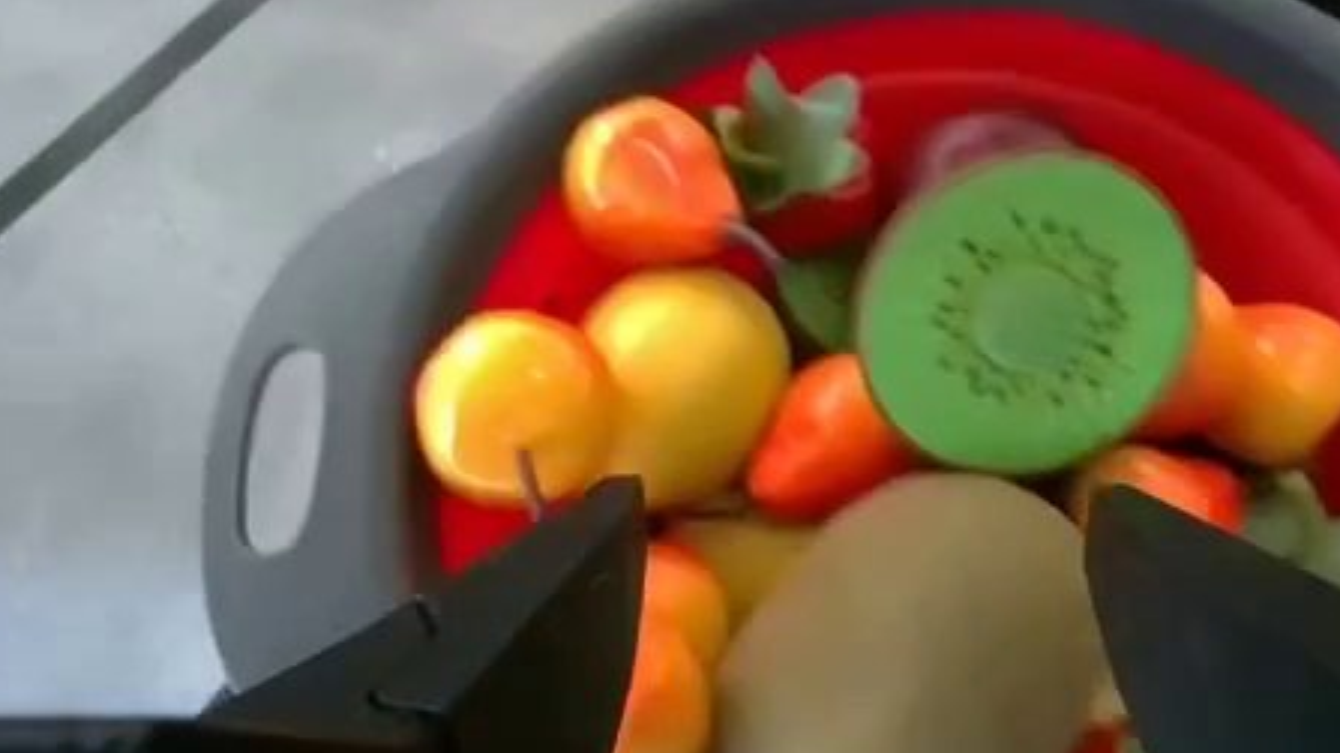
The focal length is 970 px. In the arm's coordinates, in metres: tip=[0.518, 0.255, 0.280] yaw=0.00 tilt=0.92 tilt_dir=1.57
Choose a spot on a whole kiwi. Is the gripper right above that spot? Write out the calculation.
Whole kiwi: at (903, 652)
Where the gripper would land: (859, 620)
Error right in the image ≈ 0.006 m
Error up in the image ≈ -0.005 m
Image right, in the arm's axes = (cos(yaw), sin(yaw)) = (cos(0.00), sin(0.00)) = (1.000, 0.000)
Image up, in the arm's axes = (-sin(yaw), cos(yaw)) = (0.000, 1.000)
Move = error right · image right + error up · image up = 0.006 · (1.000, 0.000) + (-0.005) · (0.000, 1.000) = (0.006, -0.005) m
Goal = tip + move = (0.518, 0.255) + (0.006, -0.005) = (0.524, 0.250) m
Length of the move = √(0.006² + (-0.005)²) = 0.008 m
Lined up (within 0.02 m)? 0.008 < 0.02, so yes
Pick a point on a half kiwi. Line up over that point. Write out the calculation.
Half kiwi: at (1023, 316)
Where the gripper would land: (859, 620)
Error right in the image ≈ 0.026 m
Error up in the image ≈ 0.041 m
Image right, in the arm's axes = (cos(yaw), sin(yaw)) = (cos(0.00), sin(0.00)) = (1.000, 0.000)
Image up, in the arm's axes = (-sin(yaw), cos(yaw)) = (0.000, 1.000)
Move = error right · image right + error up · image up = 0.026 · (1.000, 0.000) + 0.041 · (0.000, 1.000) = (0.026, 0.041) m
Goal = tip + move = (0.518, 0.255) + (0.026, 0.041) = (0.544, 0.296) m
Length of the move = √(0.026² + 0.041²) = 0.049 m
Already lined up (within 0.02 m)? 0.049 ≥ 0.02, so no
